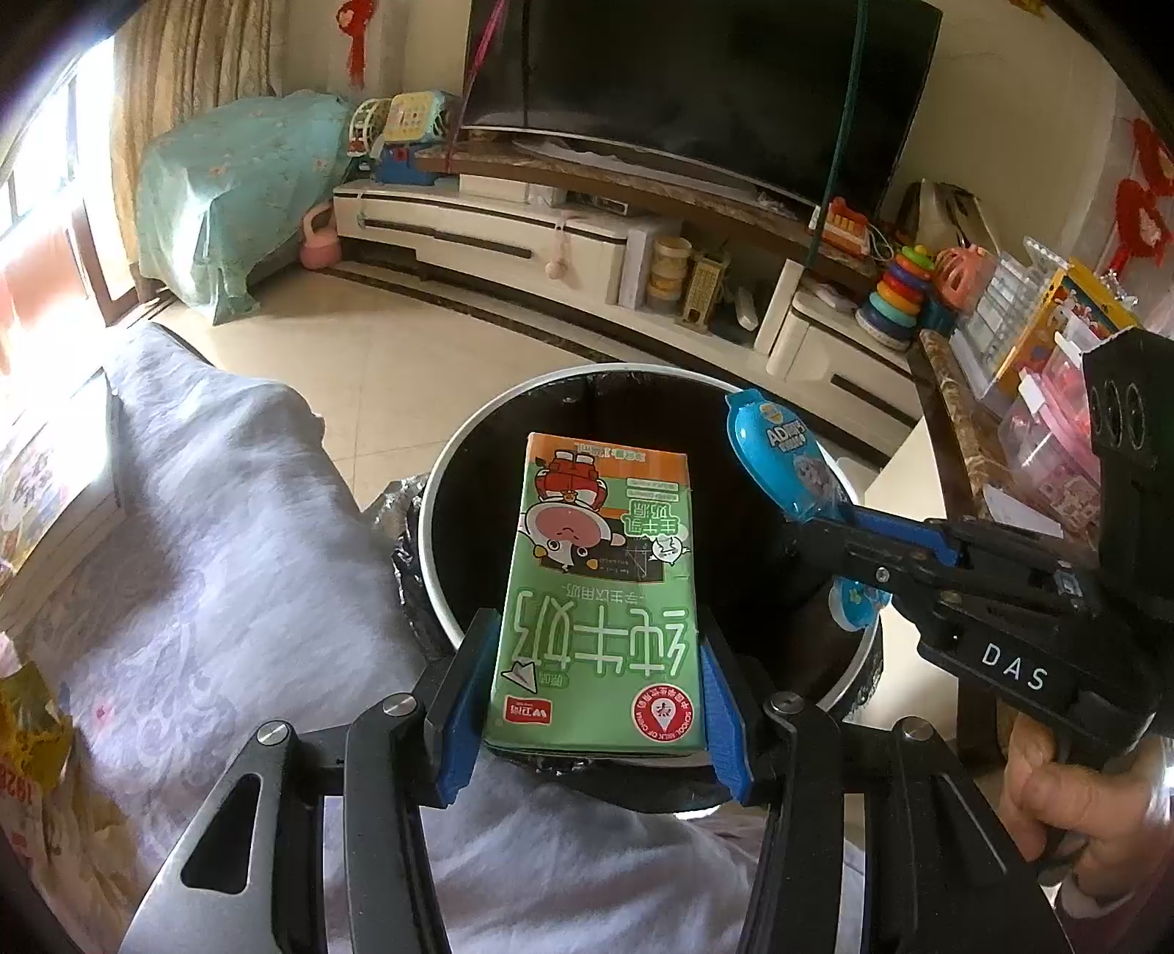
(1) I want the one farther from the camera, the green carton located at column 596, row 650 or the round black bin located at column 768, row 604.
Solution: The round black bin is the farther one.
(2) the green carton located at column 596, row 650 how wide
A rough figure will do.
Solution: About 46 mm.
(3) Tell me the distance between the round black bin located at column 768, row 604 and the green carton located at column 596, row 650. A rough figure will do.
Solution: ~168 mm
